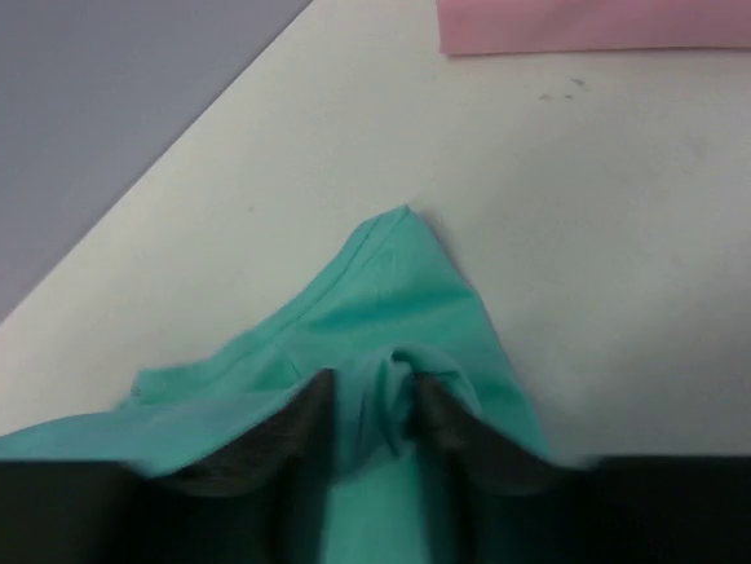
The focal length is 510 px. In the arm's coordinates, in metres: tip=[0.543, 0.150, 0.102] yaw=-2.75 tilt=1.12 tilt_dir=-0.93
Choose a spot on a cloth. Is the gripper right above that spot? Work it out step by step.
Cloth: at (475, 26)
Where the gripper would land: (399, 377)
Offset right in the image ≈ 0.016 m
Offset up in the image ≈ 0.172 m
Image right, in the arm's axes = (cos(yaw), sin(yaw)) = (cos(-2.75), sin(-2.75)) = (-0.924, -0.382)
Image up, in the arm's axes = (-sin(yaw), cos(yaw)) = (0.382, -0.924)
Move = offset right × image right + offset up × image up = 0.016 × (-0.924, -0.382) + 0.172 × (0.382, -0.924) = (0.051, -0.165) m
Goal = tip + move = (0.543, 0.150) + (0.051, -0.165) = (0.594, -0.015) m
Length of the move = √(0.051² + (-0.165)²) = 0.173 m
Lined up (within 0.02 m)? 0.173 ≥ 0.02, so no
